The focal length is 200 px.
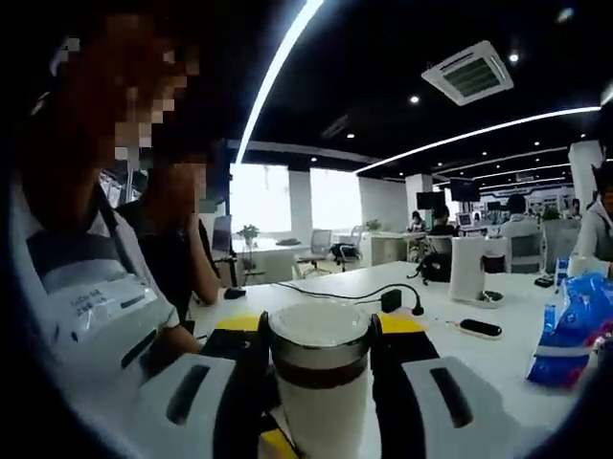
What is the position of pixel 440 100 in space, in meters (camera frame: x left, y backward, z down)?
(-2.008, -2.407, -2.040)

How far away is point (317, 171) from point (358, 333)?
18.953 ft

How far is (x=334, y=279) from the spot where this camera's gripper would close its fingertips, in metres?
0.878

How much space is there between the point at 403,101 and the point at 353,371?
142.81 inches

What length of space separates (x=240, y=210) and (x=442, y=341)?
187.79 inches

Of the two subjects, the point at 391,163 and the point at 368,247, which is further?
the point at 391,163

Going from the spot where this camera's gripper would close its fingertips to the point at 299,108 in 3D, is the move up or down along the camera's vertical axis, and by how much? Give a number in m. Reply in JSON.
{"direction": "up", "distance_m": 2.056}

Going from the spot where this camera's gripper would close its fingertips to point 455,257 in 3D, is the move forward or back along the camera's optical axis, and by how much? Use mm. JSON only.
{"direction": "forward", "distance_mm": 414}

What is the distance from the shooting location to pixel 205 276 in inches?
23.86

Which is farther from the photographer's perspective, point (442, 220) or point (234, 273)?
point (442, 220)

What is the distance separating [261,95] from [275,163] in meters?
2.960

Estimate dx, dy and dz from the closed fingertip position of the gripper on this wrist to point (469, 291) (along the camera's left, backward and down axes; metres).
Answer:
(-0.473, -0.357, 0.158)

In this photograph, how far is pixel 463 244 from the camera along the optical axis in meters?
0.517

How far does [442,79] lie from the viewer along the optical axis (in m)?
1.604

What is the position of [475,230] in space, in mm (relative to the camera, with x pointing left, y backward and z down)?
(-2344, -2339, 95)

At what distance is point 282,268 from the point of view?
9.974 ft

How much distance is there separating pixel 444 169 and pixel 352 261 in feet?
13.992

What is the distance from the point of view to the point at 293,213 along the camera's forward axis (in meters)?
5.217

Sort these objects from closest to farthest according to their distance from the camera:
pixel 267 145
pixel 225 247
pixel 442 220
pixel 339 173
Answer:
pixel 225 247 < pixel 442 220 < pixel 267 145 < pixel 339 173

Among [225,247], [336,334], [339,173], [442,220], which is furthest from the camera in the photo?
[339,173]

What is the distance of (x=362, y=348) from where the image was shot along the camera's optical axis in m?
0.085

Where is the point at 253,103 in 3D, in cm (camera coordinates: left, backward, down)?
(95.2, -248.3, -178.4)

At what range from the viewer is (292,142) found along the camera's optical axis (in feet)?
14.182

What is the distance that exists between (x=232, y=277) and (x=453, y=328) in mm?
1248

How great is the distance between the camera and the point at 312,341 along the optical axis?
0.261ft

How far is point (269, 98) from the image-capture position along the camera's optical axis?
2702 mm

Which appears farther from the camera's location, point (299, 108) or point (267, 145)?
point (267, 145)
